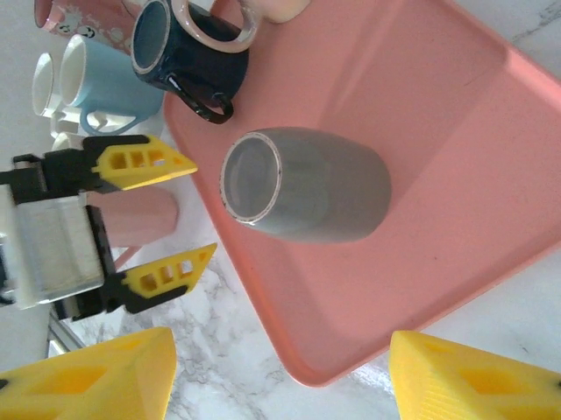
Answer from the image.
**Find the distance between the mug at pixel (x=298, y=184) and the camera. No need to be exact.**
about 19 centimetres

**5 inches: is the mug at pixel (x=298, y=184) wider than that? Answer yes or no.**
no

